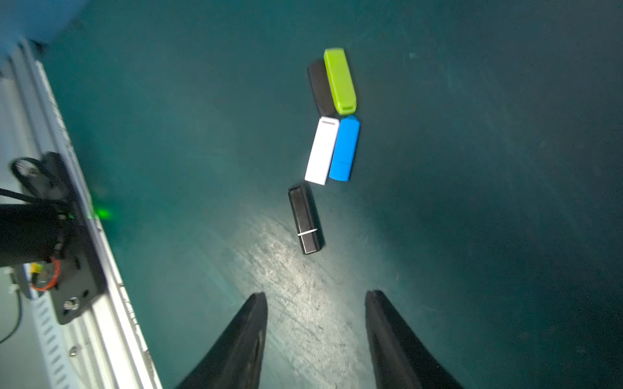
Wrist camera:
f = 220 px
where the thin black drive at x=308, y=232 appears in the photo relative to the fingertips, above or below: Above.
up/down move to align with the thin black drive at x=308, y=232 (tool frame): 0.03 m down.
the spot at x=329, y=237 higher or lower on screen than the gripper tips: Higher.
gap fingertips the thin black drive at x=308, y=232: 0.10 m.
